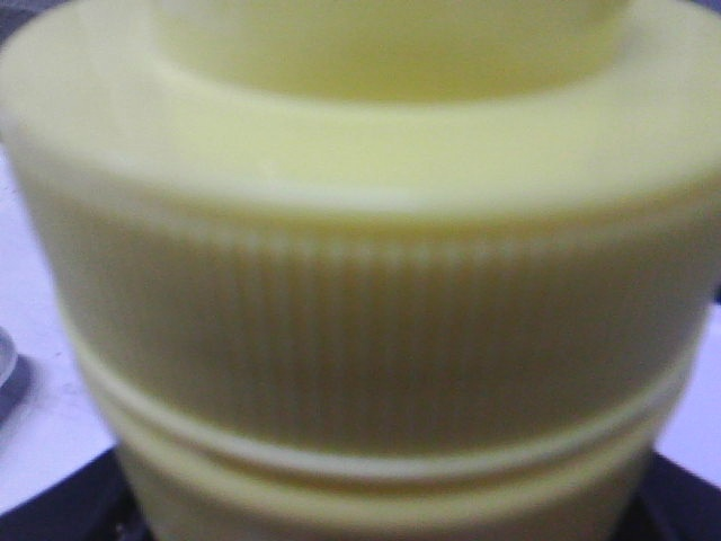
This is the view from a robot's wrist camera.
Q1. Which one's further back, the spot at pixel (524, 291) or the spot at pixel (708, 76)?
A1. spot at pixel (708, 76)

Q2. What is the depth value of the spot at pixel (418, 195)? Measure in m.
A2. 0.159

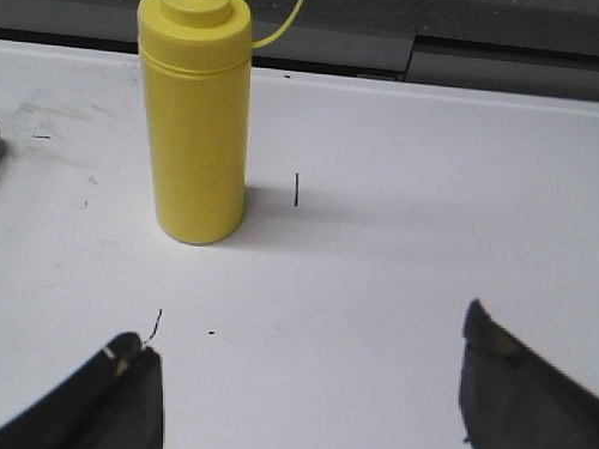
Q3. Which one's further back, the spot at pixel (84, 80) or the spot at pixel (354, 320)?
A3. spot at pixel (84, 80)

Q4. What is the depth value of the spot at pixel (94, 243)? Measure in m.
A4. 0.413

